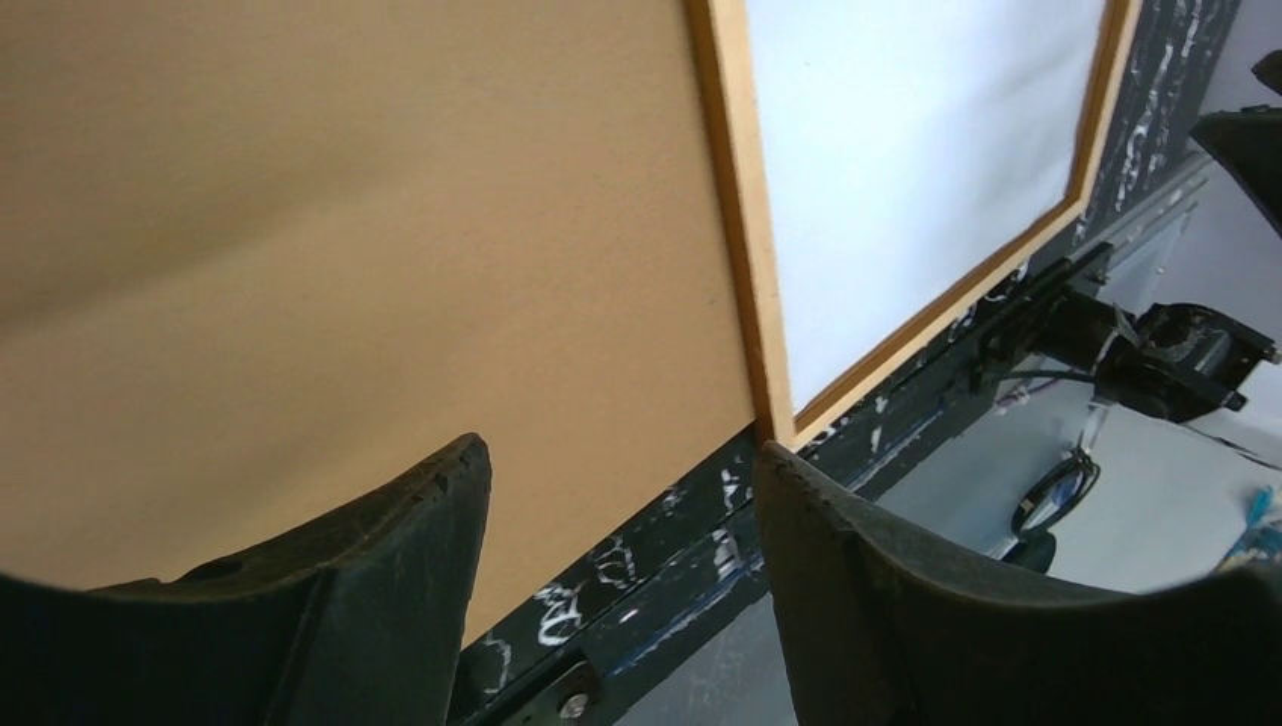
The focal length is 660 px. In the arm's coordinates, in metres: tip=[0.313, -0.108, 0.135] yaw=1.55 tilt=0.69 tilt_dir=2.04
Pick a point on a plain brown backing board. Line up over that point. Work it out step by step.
Plain brown backing board: at (362, 250)
Where the gripper would land: (424, 272)
Error right in the image ≈ -0.019 m
Error up in the image ≈ 0.013 m
Image right, in the arm's axes = (cos(yaw), sin(yaw)) = (cos(1.55), sin(1.55)) = (0.021, 1.000)
Image up, in the arm's axes = (-sin(yaw), cos(yaw)) = (-1.000, 0.021)
Move = error right × image right + error up × image up = -0.019 × (0.021, 1.000) + 0.013 × (-1.000, 0.021) = (-0.013, -0.019) m
New position = tip + move = (0.313, -0.108) + (-0.013, -0.019) = (0.300, -0.127) m
Distance to move = √((-0.013)² + (-0.019)²) = 0.023 m
Already lined up (within 0.02 m)? 0.023 ≥ 0.02, so no
